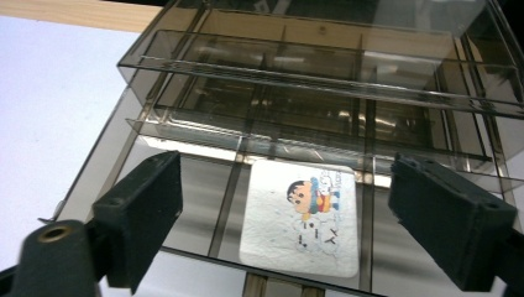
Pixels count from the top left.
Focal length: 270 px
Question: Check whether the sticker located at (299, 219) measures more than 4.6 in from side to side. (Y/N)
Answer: N

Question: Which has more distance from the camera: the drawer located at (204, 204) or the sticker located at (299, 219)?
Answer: The drawer

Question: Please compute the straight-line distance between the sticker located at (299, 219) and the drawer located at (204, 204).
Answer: 10.6 cm

